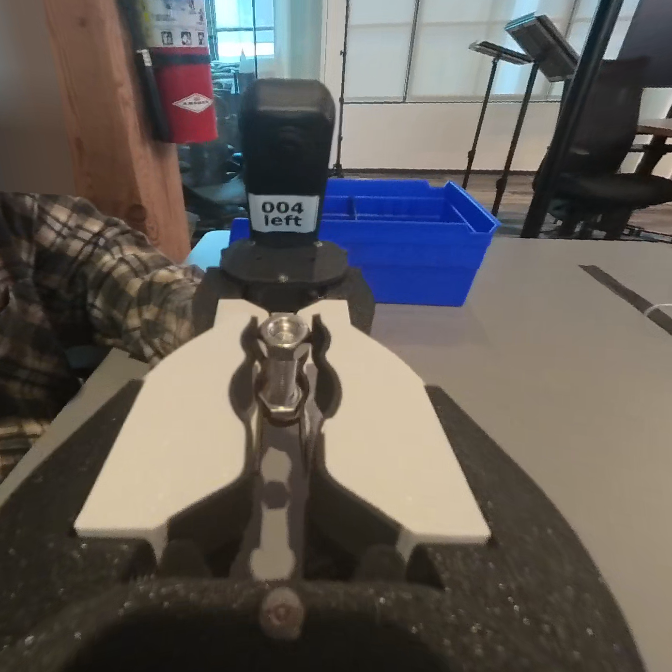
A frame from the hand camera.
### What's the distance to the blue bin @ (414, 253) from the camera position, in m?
0.442

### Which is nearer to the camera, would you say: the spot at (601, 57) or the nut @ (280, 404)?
nut @ (280, 404)

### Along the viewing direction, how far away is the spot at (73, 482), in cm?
6.3

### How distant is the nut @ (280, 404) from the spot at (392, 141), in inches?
201.6

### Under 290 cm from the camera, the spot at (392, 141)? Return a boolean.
False

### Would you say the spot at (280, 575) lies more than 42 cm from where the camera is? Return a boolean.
False

